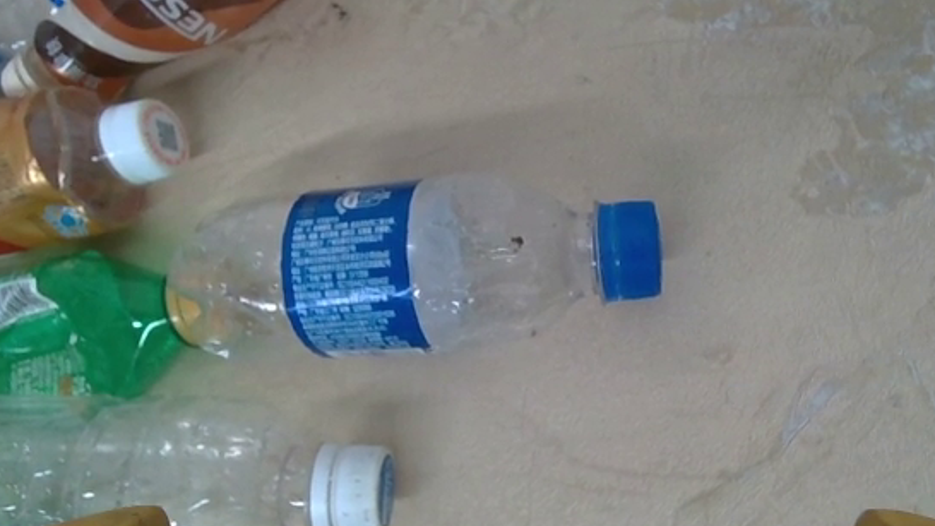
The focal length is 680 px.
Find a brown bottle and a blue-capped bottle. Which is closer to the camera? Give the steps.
Brown bottle: at (60, 165), depth ≈ 24.6 cm
Blue-capped bottle: at (442, 263), depth ≈ 19.5 cm
Depths: 19.5 < 24.6
Answer: blue-capped bottle
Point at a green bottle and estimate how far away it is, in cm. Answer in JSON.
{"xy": [65, 326], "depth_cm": 25.7}
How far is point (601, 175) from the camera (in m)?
0.241
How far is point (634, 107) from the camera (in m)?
0.241
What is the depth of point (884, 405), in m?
0.208
